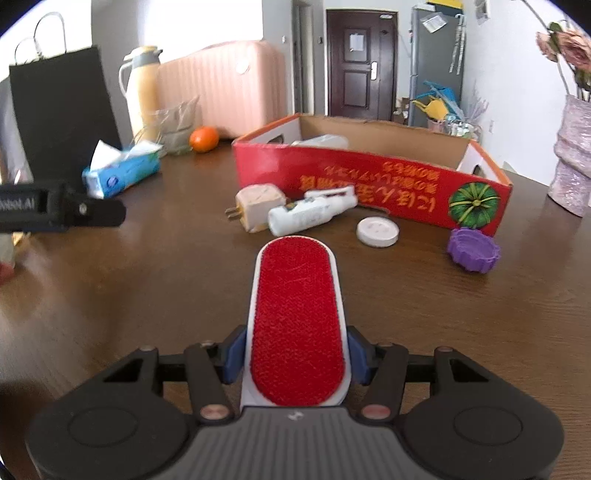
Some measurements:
Between the surface at (492,299) and the red cardboard box at (373,181), the one that lies farther from the camera is the red cardboard box at (373,181).
From the lens, the surface at (263,365) is about 11 cm away.
The scene depth at the surface at (184,91) is 50 cm.
Taking depth into account, the surface at (207,348) and the red cardboard box at (373,181) are 25 cm apart.
